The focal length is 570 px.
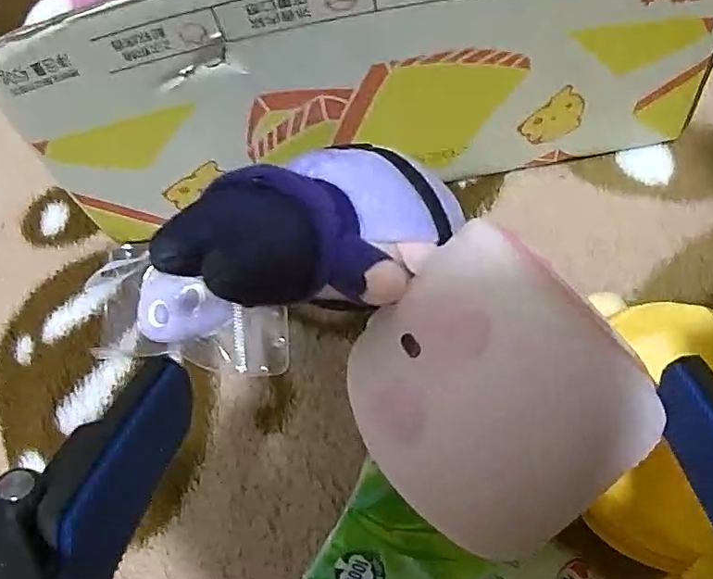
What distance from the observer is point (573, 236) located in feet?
0.656

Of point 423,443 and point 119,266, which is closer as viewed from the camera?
point 423,443

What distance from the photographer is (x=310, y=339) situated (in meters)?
0.203

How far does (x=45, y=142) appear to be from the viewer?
0.166m

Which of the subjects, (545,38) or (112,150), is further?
(112,150)

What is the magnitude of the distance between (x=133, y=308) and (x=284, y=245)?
12.2 cm

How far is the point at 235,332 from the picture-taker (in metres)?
0.205

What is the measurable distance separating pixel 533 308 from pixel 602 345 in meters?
0.015

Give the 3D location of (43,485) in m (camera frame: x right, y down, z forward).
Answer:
(-0.048, 0.031, 0.074)

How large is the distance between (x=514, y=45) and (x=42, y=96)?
145 mm

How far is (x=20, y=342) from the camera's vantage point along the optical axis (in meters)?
0.220

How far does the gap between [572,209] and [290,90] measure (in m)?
0.115

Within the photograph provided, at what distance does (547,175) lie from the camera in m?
0.213

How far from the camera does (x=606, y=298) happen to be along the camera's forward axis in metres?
0.187

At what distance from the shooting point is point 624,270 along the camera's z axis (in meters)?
0.190

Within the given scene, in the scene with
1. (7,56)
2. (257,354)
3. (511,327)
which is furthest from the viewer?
(257,354)

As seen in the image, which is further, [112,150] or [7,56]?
[112,150]

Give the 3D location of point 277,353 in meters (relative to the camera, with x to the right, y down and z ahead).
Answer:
(-0.028, 0.023, 0.201)

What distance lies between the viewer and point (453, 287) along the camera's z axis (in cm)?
12.1

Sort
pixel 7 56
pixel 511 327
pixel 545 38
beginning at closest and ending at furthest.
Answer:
pixel 511 327 < pixel 7 56 < pixel 545 38

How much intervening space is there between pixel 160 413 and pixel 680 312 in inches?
5.51

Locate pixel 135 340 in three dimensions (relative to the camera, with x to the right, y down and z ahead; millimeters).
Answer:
(-86, 22, 211)

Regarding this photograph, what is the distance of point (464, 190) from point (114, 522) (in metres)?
0.174
